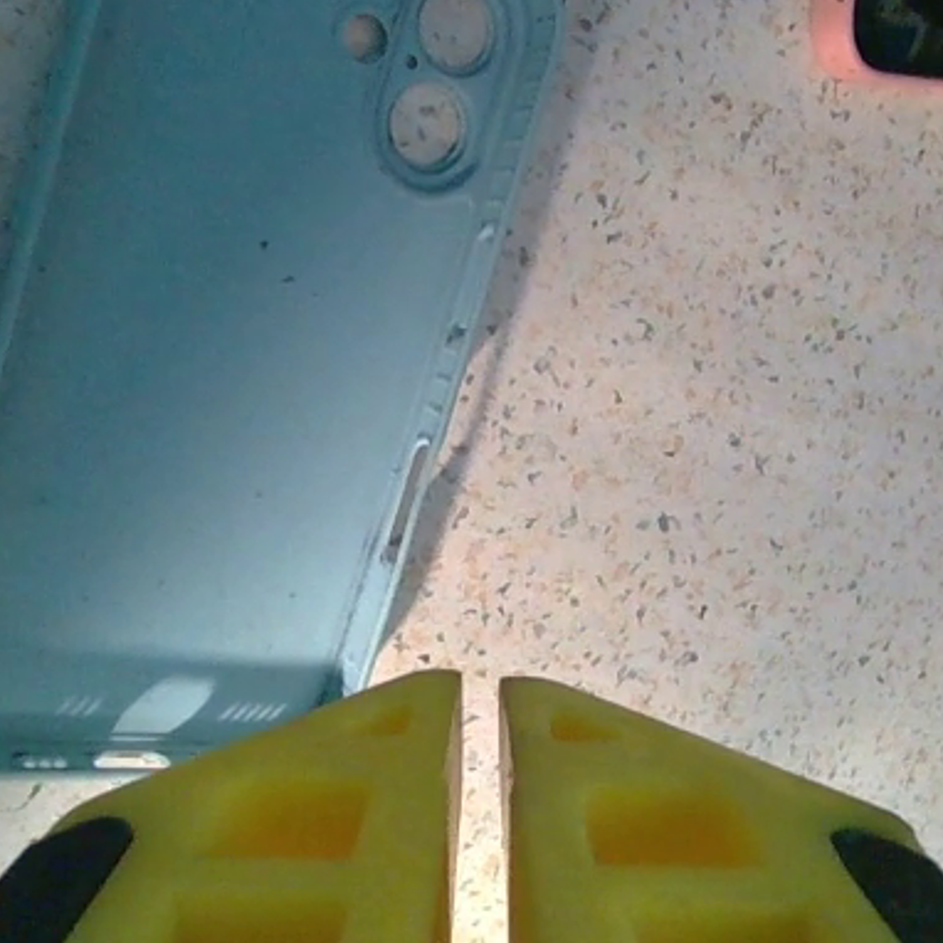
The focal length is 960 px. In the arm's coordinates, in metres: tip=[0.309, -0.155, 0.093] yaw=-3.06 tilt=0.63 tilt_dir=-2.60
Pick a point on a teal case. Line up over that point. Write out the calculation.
Teal case: at (220, 277)
Where the gripper would land: (212, 491)
Error right in the picture ≈ 0.003 m
Error up in the picture ≈ 0.035 m
Picture right, in the arm's axes = (cos(yaw), sin(yaw)) = (cos(-3.06), sin(-3.06)) = (-0.997, -0.082)
Picture up, in the arm's axes = (-sin(yaw), cos(yaw)) = (0.082, -0.997)
Move = error right * picture right + error up * picture up = 0.003 * (-0.997, -0.082) + 0.035 * (0.082, -0.997) = (0.000, -0.035) m
Goal = tip + move = (0.309, -0.155) + (0.000, -0.035) = (0.309, -0.190) m
Distance to move = sqrt(0.000^2 + (-0.035)^2) = 0.035 m
Lined up already (within 0.02 m)? 0.035 >= 0.02, so no
